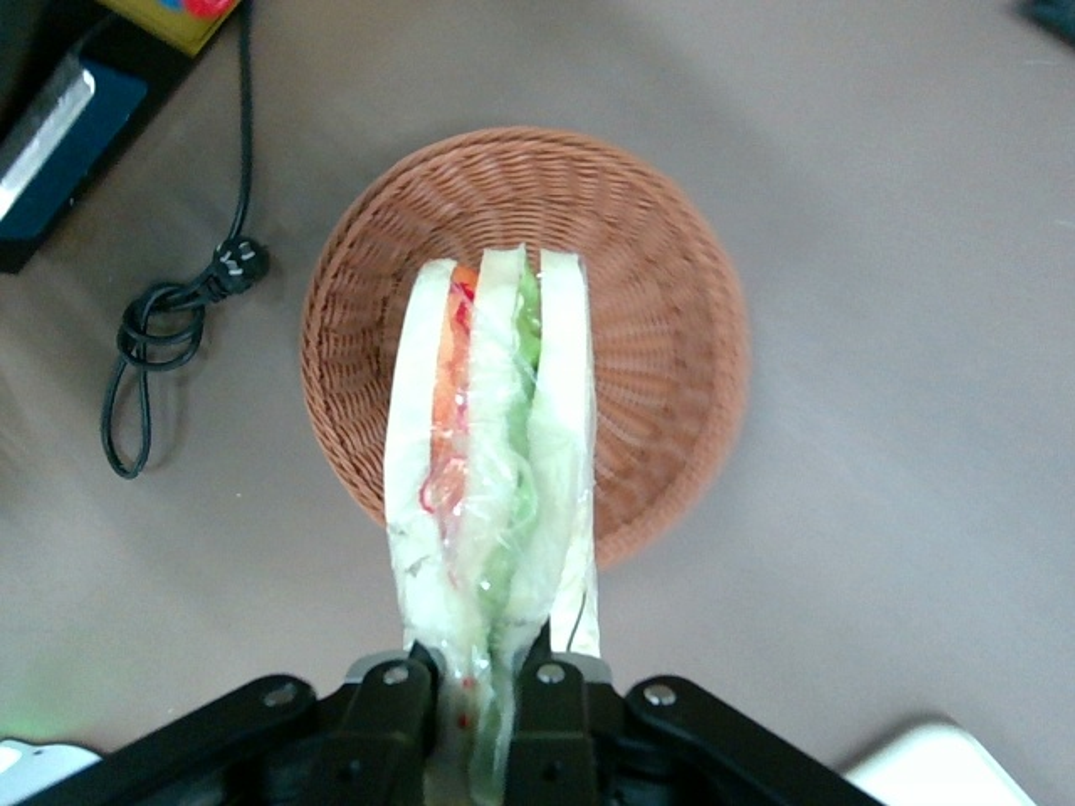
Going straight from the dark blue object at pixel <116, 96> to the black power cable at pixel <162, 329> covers seventeen centimetres.
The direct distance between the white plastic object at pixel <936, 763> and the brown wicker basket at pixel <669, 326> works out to thirty-seven centimetres.
